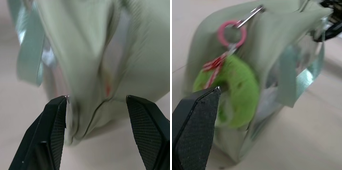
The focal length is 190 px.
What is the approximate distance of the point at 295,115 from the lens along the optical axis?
30.6cm

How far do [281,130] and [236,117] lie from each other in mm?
152

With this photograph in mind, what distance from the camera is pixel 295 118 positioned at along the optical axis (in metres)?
0.301

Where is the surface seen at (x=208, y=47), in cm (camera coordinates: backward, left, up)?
(-16.1, 4.0, 3.2)

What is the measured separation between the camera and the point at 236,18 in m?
0.163

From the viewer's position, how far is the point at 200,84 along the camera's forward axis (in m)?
0.155

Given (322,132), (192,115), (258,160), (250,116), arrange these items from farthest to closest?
(322,132) > (258,160) > (250,116) > (192,115)

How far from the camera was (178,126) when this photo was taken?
6.4cm

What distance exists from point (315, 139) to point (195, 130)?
0.244 metres

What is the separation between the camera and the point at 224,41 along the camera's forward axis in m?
0.153

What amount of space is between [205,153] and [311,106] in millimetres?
279

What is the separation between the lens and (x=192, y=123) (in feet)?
0.227

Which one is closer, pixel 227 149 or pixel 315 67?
pixel 227 149

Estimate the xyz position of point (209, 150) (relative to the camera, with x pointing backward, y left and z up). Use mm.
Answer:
(-83, 20, -29)

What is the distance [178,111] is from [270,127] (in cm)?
21.4

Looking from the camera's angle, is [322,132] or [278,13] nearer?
[278,13]

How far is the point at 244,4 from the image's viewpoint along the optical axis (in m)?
0.175

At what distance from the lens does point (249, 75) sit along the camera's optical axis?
5.40 inches

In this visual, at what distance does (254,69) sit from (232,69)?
2.0 cm

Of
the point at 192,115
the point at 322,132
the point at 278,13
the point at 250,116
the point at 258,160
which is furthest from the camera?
the point at 322,132

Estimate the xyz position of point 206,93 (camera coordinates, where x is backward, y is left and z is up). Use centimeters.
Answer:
(-8.9, 2.3, -0.4)

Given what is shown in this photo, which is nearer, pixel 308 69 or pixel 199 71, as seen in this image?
pixel 199 71
